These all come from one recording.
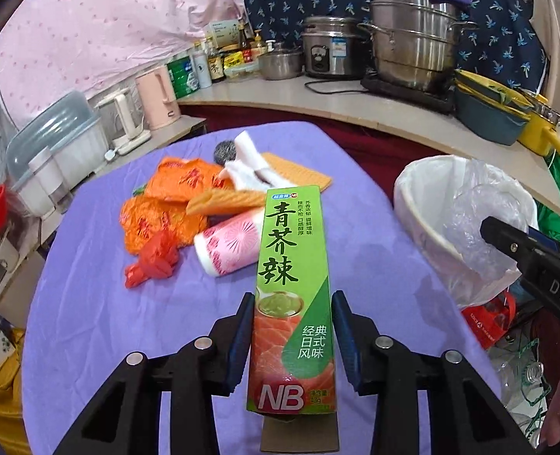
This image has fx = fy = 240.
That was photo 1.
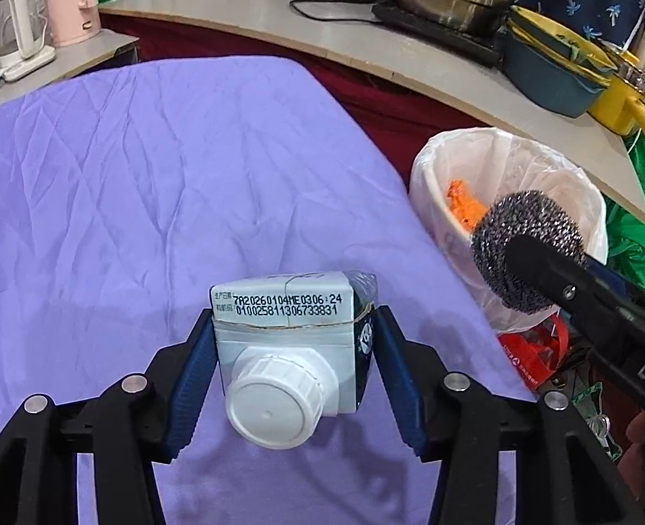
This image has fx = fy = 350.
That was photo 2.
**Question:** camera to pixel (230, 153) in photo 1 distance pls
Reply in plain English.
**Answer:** Around 38.7 cm.

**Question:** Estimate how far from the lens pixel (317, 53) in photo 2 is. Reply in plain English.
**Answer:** 49.7 cm, roughly.

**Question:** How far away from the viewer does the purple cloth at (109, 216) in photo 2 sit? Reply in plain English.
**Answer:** 28.1 cm.

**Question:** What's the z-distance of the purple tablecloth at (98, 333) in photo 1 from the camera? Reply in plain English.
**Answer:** 21.5 cm.

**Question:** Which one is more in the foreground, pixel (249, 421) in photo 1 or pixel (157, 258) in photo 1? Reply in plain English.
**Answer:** Pixel (249, 421) in photo 1 sits closer.

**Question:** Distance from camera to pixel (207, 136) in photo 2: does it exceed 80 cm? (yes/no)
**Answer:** No.

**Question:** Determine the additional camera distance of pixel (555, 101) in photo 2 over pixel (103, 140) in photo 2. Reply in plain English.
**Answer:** 14.4 cm.

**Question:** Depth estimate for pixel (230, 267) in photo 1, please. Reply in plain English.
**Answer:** Depth: 23.9 cm.

